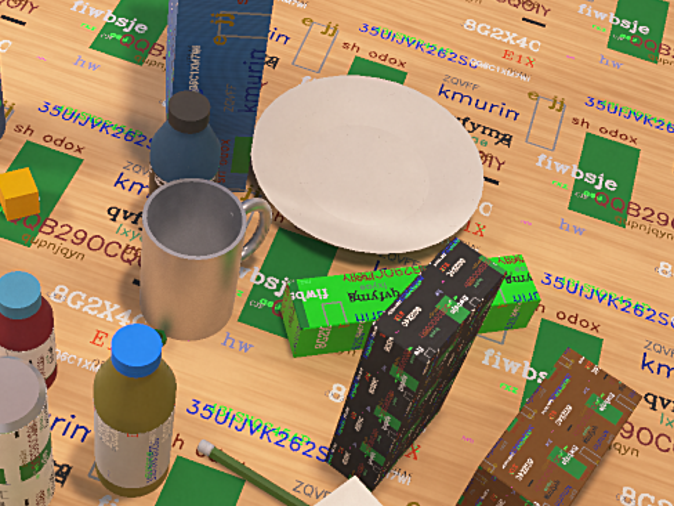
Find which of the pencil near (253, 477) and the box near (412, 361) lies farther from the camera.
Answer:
the pencil
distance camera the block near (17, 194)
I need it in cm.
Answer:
~87.0 centimeters
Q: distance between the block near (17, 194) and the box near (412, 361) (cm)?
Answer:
~37.9 centimeters
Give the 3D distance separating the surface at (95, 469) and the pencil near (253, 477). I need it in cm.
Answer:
~11.0 centimeters
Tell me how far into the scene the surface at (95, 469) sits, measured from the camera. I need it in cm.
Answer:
~76.6 centimeters
